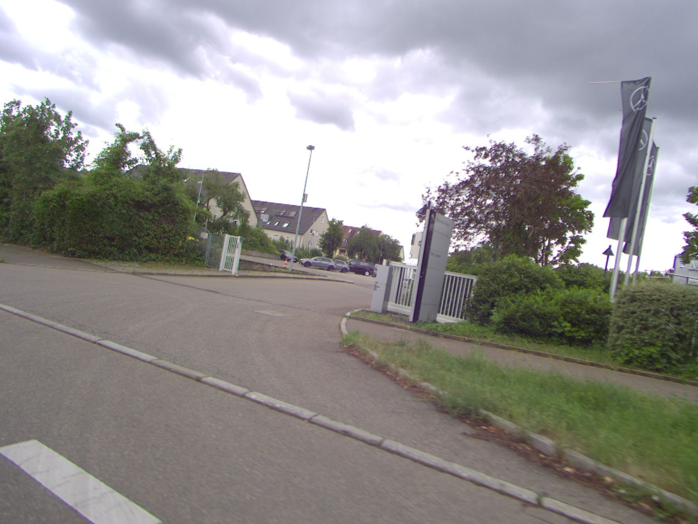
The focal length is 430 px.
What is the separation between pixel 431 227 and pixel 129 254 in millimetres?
16447

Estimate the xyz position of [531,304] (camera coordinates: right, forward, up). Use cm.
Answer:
(454, 1058, -103)

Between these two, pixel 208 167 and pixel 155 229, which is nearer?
pixel 155 229

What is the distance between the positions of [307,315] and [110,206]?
1398 centimetres

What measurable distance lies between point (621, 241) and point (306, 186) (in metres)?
18.5

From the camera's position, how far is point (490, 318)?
37.5ft

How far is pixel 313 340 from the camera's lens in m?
8.22

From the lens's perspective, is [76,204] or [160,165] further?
[160,165]

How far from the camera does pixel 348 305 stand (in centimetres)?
1651

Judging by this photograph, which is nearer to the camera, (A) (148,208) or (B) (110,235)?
(B) (110,235)

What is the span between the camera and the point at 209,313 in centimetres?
1019

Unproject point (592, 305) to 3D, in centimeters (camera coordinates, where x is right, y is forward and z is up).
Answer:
(587, 1018, -102)

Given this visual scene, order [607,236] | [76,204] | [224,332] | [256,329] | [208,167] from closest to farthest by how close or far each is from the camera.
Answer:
1. [224,332]
2. [256,329]
3. [607,236]
4. [76,204]
5. [208,167]

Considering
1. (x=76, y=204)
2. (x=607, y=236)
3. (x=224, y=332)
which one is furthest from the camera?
(x=76, y=204)

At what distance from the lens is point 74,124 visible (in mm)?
22461

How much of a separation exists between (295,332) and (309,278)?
16893 mm

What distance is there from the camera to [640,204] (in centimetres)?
1550

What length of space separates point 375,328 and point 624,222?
8.54m

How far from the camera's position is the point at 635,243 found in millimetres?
15477

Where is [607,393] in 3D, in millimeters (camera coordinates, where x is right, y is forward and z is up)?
(3321, 5387, -1616)

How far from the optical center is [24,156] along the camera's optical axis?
70.4ft

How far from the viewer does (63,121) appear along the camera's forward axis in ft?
73.0

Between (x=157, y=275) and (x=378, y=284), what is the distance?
1048 cm
